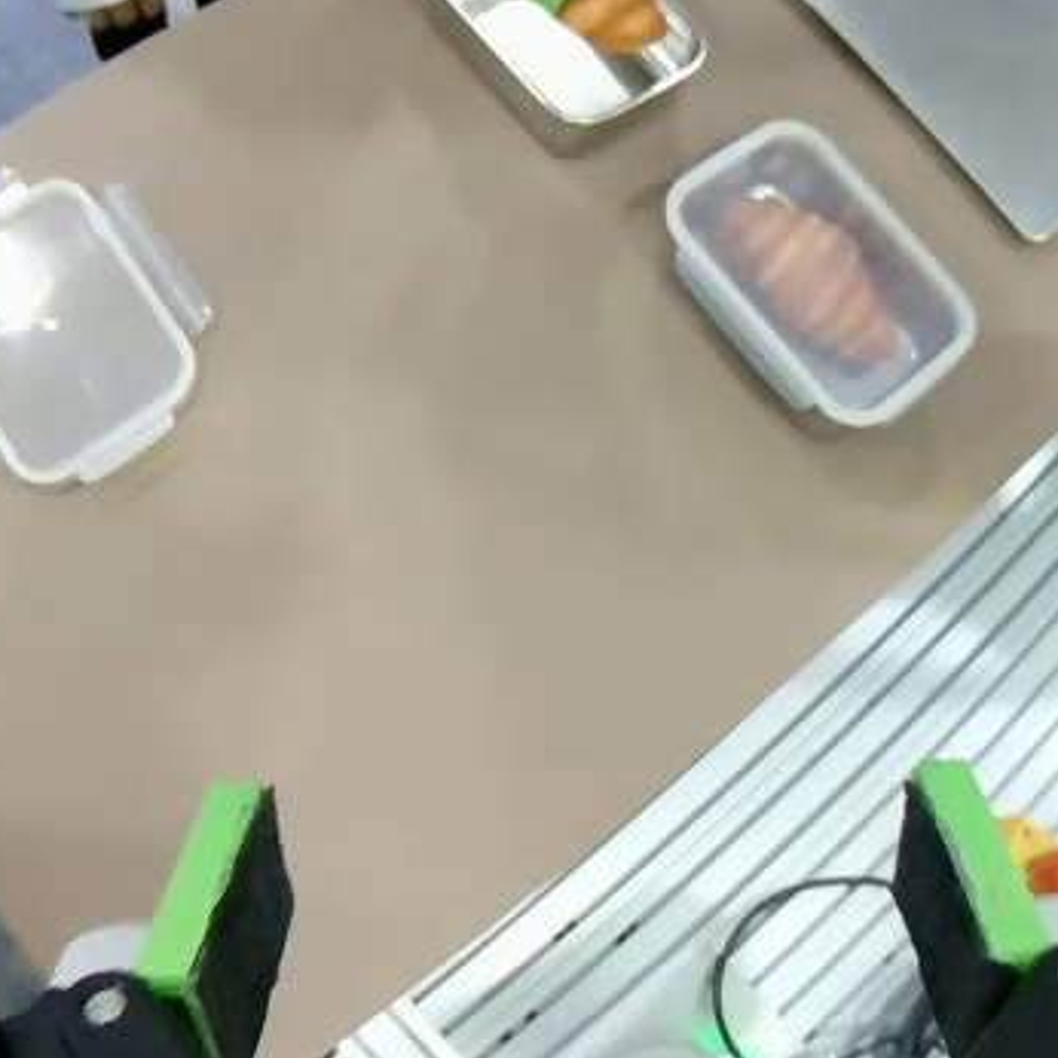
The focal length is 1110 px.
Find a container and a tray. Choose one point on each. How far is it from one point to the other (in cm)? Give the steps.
Container: pixel (692, 203), depth ≈ 66.4 cm
Tray: pixel (527, 59), depth ≈ 72.8 cm
Difference in the image plane ≈ 16.2 cm
Depth difference = 72.8 - 66.4 = 6.4 cm
Straight-line distance = sqrt(difference in the image plane^2 + depth difference^2) = sqrt(16.2^2 + 6.4^2) = 17.4 cm
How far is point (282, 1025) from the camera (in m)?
0.541
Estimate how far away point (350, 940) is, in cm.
56.0
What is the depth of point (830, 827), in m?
0.764
